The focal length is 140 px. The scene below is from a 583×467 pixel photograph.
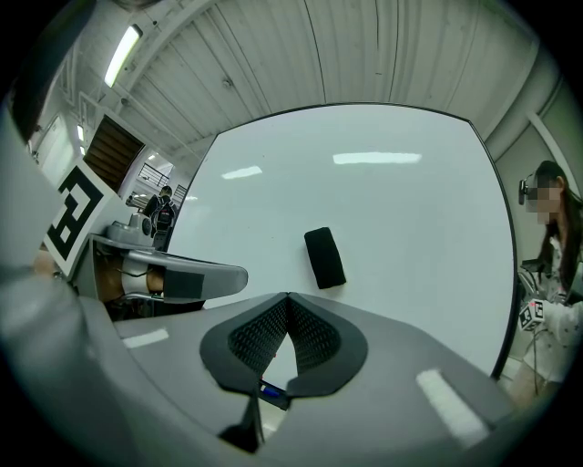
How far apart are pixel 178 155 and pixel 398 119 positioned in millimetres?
4057

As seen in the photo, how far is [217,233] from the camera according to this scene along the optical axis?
37.8cm

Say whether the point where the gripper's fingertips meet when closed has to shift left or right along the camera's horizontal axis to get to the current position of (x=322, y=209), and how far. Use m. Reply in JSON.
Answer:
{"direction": "right", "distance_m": 0.071}

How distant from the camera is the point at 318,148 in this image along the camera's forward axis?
0.34 m

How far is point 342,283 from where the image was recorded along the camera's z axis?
0.22m

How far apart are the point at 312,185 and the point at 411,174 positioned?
231 millimetres

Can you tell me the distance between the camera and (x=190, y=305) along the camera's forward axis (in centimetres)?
9.8

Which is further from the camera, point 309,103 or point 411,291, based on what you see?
point 309,103

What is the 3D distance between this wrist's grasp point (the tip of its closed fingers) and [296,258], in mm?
175

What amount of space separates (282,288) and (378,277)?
187 mm

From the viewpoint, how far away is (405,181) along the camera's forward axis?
0.24 meters

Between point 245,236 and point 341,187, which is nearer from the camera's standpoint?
point 341,187

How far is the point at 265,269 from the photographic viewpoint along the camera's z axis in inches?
11.72

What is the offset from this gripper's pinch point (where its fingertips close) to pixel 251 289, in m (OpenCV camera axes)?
(-0.086, 0.081, 0.188)

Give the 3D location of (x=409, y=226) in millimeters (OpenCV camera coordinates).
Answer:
(226, -9, 219)

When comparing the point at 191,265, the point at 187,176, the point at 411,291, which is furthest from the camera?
the point at 187,176

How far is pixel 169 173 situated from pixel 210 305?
4045 millimetres

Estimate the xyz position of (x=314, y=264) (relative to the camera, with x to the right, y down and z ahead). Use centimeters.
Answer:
(4.0, 5.9, 24.0)

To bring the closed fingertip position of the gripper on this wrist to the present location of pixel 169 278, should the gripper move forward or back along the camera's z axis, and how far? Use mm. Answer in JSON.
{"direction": "back", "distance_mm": 34}

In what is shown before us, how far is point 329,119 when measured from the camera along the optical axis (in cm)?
36.0

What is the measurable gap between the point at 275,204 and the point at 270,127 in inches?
13.63

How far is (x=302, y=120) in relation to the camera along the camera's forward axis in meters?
0.40

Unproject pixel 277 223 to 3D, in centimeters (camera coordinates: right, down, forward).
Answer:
(-3.5, -1.7, 31.8)

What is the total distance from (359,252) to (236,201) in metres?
0.35

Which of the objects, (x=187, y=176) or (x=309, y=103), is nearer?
(x=309, y=103)

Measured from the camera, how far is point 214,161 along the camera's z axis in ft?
1.66

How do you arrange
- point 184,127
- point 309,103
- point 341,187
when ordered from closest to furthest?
point 341,187
point 309,103
point 184,127
